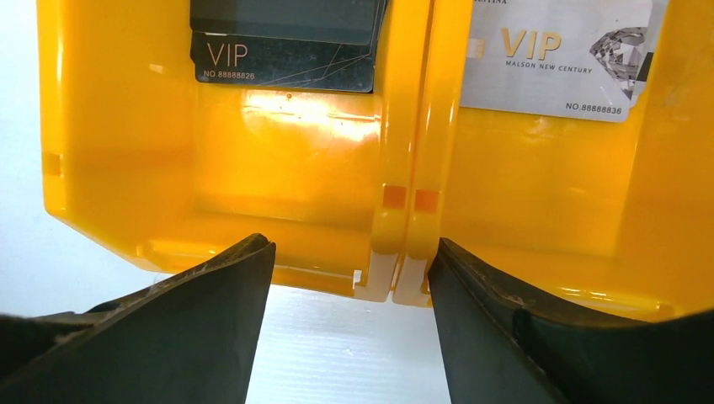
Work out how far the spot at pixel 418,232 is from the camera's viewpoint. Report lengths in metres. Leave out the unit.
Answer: 0.115
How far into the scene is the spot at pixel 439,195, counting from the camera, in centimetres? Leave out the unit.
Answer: 11.3
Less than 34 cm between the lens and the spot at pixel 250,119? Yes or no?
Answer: Yes
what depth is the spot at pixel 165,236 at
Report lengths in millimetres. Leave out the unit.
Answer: 164
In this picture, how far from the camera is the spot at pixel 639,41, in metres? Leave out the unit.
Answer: 0.161
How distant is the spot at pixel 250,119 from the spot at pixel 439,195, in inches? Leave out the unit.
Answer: 4.6
